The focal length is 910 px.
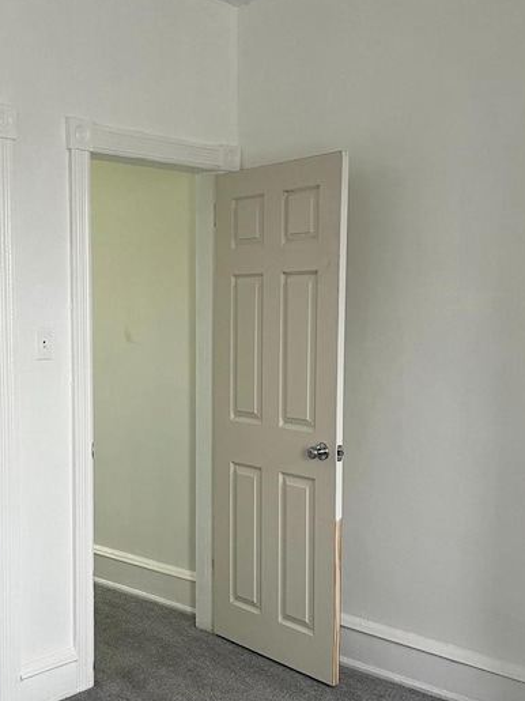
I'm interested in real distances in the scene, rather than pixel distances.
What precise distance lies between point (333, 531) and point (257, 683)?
69 centimetres

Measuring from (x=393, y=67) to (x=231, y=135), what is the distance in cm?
84

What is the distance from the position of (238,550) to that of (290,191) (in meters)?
1.57

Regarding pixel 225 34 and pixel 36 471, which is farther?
pixel 225 34

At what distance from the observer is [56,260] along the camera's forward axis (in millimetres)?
3378

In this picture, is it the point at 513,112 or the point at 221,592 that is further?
the point at 221,592

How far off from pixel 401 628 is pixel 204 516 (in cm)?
104

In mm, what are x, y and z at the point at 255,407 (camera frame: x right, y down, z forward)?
(-34, 246, 3895)

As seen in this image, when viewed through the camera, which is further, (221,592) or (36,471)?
(221,592)

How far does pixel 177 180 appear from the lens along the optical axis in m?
4.41

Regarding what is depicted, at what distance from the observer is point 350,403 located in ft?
12.5

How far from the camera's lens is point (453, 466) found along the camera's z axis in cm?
351

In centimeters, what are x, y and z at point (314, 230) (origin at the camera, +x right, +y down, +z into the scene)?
(20, -47, 360)

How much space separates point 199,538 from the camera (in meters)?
4.23

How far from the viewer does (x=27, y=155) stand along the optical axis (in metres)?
3.28

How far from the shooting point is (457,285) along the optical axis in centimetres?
348

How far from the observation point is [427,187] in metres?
3.55

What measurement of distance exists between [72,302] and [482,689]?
2.11 metres

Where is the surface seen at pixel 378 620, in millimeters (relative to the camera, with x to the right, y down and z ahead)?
(476, 1109, 3746)

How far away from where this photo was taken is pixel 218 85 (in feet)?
13.4

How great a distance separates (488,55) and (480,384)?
3.91ft
